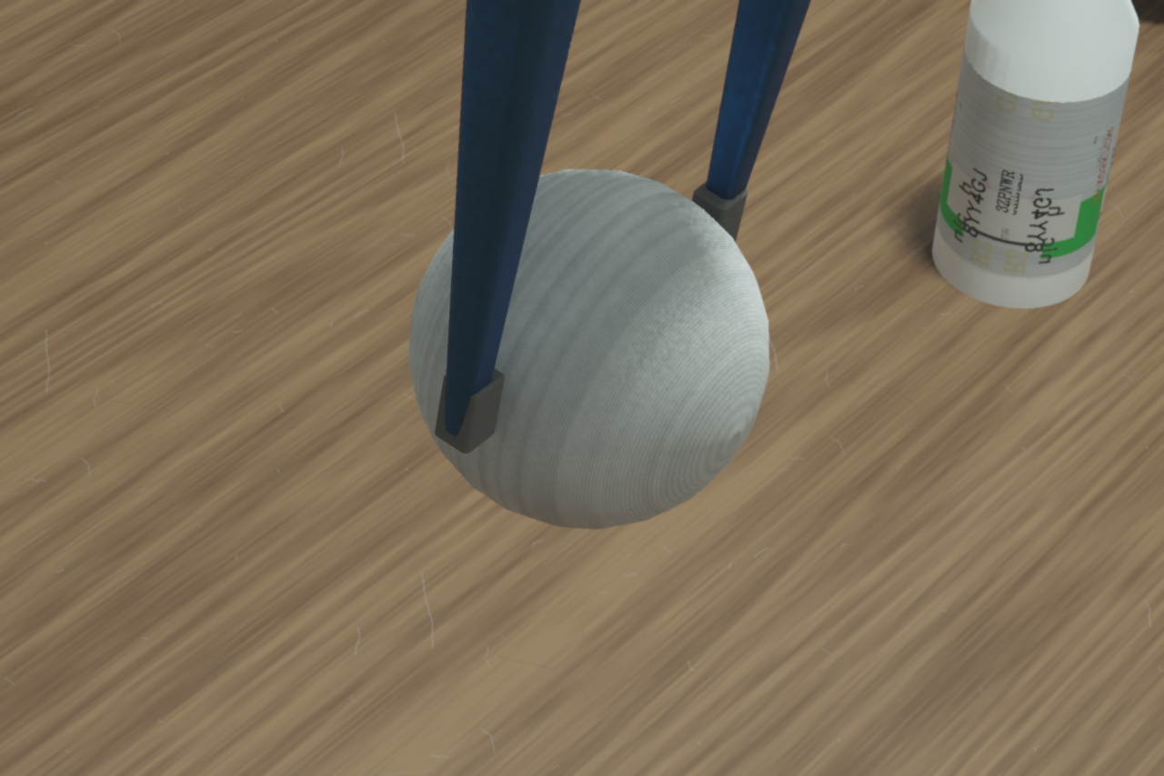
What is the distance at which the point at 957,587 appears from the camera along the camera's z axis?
904mm

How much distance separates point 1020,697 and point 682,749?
110 millimetres

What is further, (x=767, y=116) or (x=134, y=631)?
(x=134, y=631)

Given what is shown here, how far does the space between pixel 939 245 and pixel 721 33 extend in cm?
16.8

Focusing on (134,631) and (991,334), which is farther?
(991,334)

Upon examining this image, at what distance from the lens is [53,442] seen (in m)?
0.94

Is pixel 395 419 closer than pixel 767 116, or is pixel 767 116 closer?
pixel 767 116

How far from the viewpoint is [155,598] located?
886mm

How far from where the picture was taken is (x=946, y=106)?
3.634ft

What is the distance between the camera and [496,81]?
0.42 meters

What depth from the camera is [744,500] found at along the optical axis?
931mm

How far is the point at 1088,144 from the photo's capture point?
0.97 metres

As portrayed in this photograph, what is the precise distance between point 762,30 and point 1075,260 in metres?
0.53

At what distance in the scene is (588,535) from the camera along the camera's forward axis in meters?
0.92

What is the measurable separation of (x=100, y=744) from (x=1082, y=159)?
1.301ft

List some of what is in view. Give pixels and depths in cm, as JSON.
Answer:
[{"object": "ball", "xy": [608, 354], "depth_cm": 47.9}]

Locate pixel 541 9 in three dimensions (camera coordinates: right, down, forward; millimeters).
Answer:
(-6, -56, 410)

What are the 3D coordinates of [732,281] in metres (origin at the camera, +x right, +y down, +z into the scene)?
(0.027, -0.019, 0.495)
